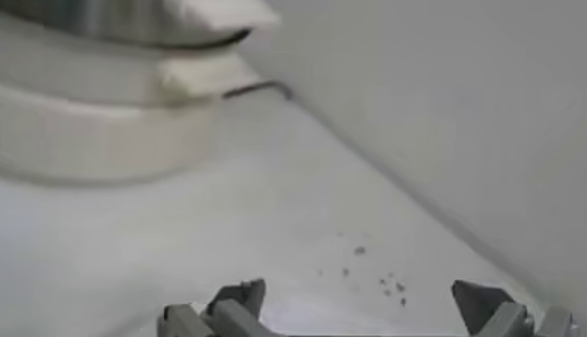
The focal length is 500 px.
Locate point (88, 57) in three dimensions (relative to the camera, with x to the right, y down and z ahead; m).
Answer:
(-0.152, -0.082, 0.388)

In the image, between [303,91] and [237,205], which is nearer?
[237,205]

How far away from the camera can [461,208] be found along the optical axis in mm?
595

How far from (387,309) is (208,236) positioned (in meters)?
0.17

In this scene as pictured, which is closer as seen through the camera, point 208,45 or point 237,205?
point 208,45

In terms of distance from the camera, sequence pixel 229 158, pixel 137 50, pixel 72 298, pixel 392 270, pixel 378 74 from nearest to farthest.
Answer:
pixel 72 298 < pixel 137 50 < pixel 392 270 < pixel 229 158 < pixel 378 74

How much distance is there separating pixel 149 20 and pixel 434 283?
338mm

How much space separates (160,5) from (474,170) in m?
0.40

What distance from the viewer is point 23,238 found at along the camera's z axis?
372 mm

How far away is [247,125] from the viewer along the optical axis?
58.4 centimetres

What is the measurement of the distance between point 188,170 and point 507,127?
358mm

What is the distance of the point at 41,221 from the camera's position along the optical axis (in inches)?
15.33

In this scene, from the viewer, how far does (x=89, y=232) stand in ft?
1.30

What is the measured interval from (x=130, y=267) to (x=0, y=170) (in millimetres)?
136

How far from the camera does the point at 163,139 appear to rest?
455 millimetres

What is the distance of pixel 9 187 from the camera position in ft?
1.33

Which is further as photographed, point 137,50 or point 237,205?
point 237,205

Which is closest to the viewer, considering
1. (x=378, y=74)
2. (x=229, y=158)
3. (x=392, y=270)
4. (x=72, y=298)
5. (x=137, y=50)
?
(x=72, y=298)

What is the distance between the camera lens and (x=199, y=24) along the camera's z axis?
383mm

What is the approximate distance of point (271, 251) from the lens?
43.6cm

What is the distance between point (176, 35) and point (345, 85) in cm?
34.8

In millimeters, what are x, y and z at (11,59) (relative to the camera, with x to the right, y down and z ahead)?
(-207, -80, 388)

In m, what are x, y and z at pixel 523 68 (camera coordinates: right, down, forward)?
(0.255, -0.111, 0.535)
